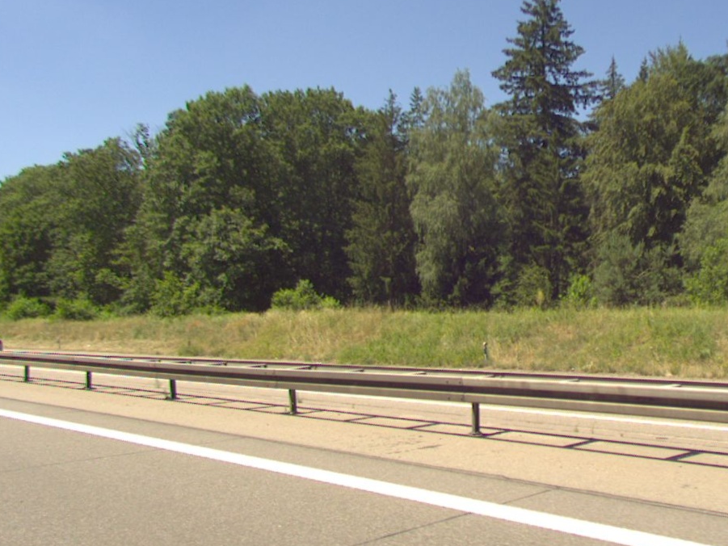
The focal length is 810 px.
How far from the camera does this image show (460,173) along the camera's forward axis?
60.6 meters

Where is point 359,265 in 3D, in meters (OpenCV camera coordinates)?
(-0.25, -0.61, 71.10)

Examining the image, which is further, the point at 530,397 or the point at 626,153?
the point at 626,153

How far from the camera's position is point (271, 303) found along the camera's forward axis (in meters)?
80.4

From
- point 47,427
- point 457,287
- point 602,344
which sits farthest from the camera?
point 457,287

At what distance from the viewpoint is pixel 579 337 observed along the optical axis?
3357 cm

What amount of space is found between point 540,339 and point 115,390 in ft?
68.3

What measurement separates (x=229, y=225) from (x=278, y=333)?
3227cm

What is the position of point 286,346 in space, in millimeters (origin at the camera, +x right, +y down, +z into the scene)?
(-4379, 4172, 48794)

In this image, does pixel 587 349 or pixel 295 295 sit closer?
pixel 587 349

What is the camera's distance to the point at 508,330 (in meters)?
36.8

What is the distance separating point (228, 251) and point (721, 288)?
50.0 meters

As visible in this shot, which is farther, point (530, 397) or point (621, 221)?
point (621, 221)

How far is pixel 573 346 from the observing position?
3305 cm

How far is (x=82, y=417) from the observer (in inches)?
532

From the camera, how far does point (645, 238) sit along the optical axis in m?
50.5

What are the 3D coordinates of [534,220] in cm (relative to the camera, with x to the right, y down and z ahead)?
(1330, -398, 6186)

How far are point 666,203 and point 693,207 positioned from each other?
8.78ft

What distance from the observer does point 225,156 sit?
8332 centimetres

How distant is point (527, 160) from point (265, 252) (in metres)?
27.3

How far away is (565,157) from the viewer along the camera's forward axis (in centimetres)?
6761

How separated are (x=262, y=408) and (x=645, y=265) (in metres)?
36.9

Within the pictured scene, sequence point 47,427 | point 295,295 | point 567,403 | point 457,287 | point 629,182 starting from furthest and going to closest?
point 295,295
point 457,287
point 629,182
point 47,427
point 567,403
